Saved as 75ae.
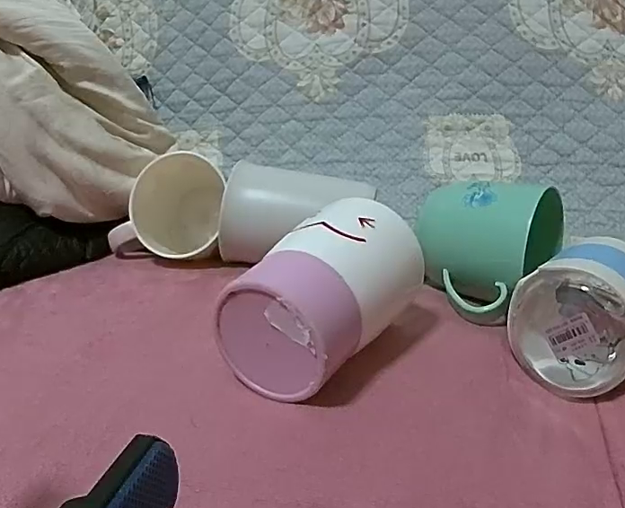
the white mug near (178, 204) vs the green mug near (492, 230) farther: the white mug
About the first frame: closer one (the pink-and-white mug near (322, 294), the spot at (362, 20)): the pink-and-white mug near (322, 294)
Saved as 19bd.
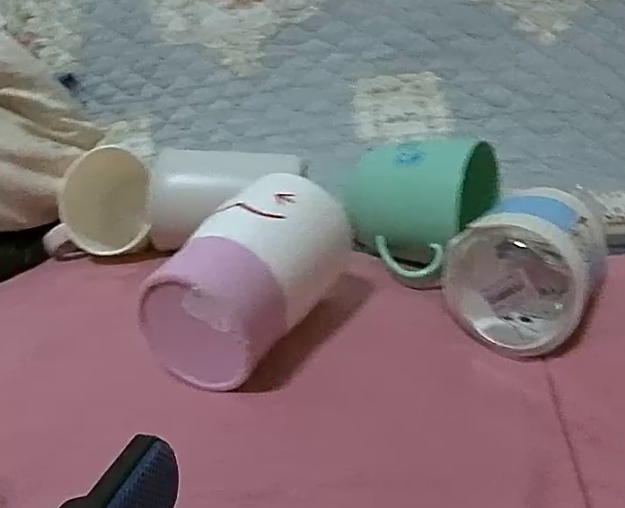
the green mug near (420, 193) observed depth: 350 millimetres
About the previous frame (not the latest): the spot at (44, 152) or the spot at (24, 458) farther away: the spot at (44, 152)
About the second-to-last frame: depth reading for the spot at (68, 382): 265 millimetres
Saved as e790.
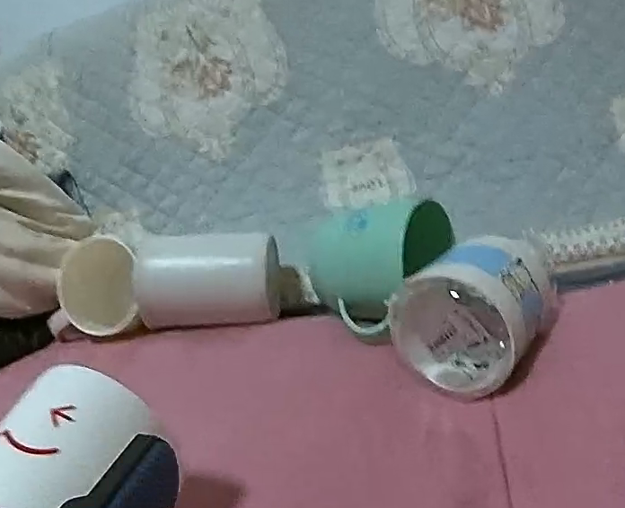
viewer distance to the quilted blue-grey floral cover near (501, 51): 504 millimetres
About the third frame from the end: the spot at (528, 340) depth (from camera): 306 millimetres
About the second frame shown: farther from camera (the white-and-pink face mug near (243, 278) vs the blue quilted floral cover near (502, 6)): the blue quilted floral cover
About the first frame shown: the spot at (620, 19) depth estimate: 451 millimetres
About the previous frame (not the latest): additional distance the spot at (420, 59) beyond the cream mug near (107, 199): 75 millimetres
